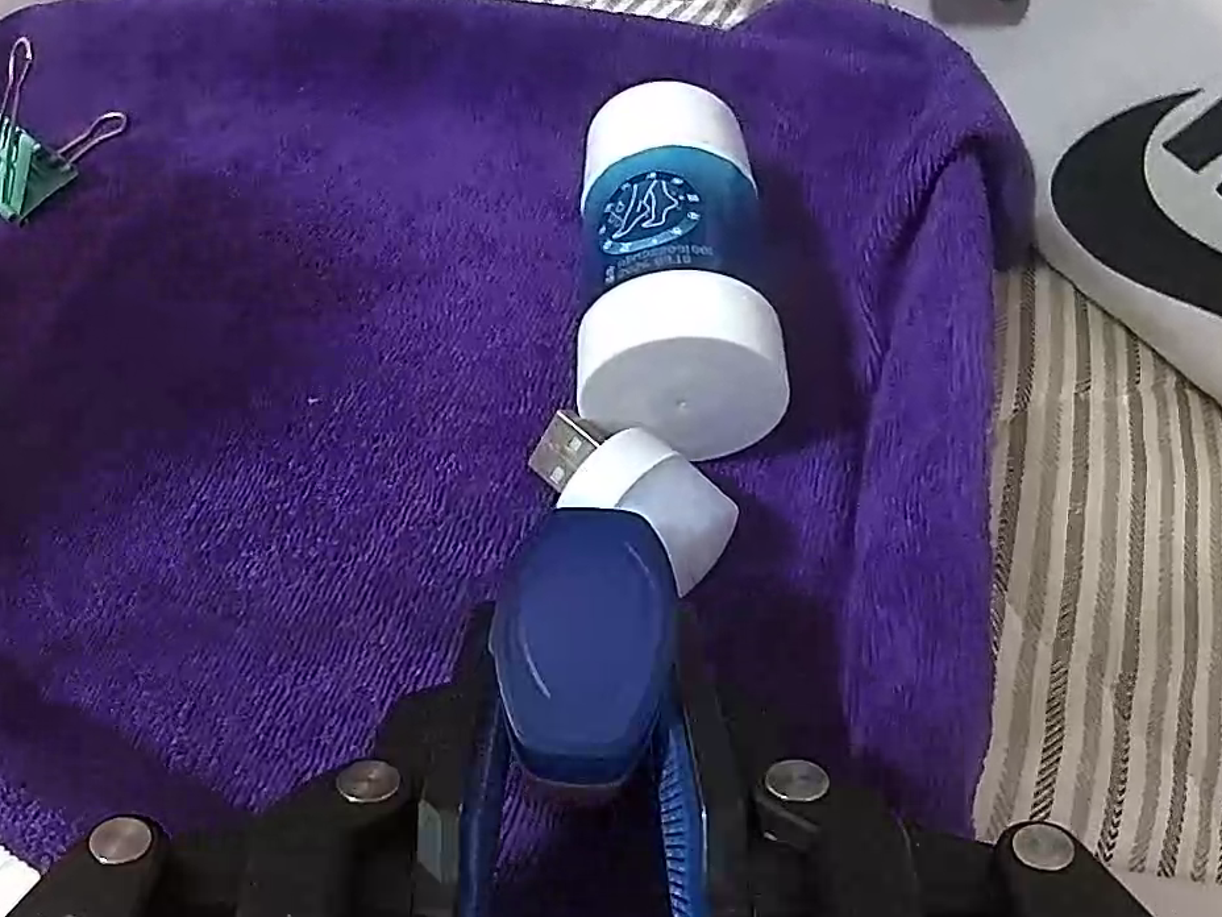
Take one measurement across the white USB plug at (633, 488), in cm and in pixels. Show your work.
Actual span ≈ 3.6 cm
Endpoints: (549, 426), (720, 554)
Span in pixels = √((720 - 549)² + (554 - 426)²) = 214 px
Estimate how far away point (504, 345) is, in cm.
16.4
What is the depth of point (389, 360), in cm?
16.3
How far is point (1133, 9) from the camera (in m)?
0.123
